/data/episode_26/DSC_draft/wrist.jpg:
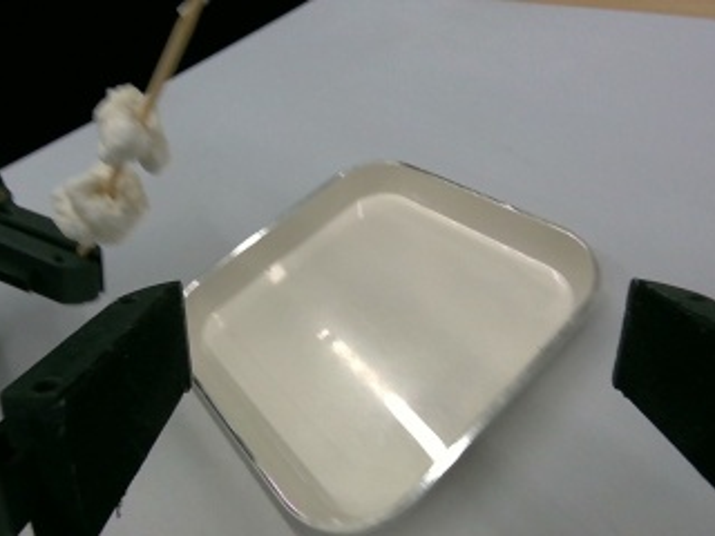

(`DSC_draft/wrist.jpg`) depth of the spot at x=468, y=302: 20.9 cm
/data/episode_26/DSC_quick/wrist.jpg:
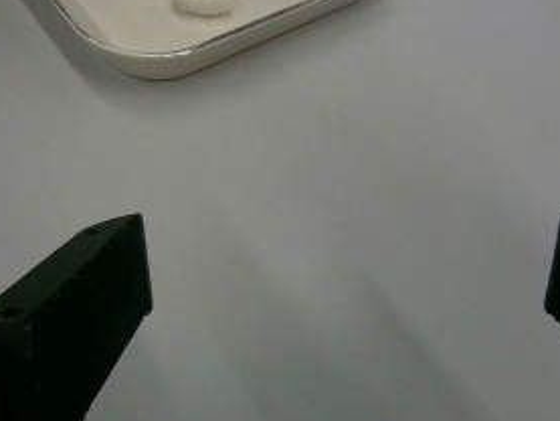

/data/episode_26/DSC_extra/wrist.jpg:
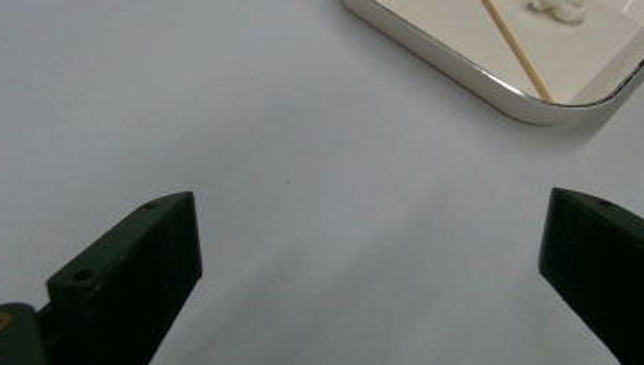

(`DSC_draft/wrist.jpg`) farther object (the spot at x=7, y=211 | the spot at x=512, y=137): the spot at x=512, y=137
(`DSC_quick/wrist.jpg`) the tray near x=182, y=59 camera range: 15.4 cm
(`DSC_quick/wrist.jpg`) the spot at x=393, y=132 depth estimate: 17.0 cm
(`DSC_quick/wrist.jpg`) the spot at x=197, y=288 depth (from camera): 13.3 cm
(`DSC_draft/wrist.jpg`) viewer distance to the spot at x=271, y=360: 21.6 cm
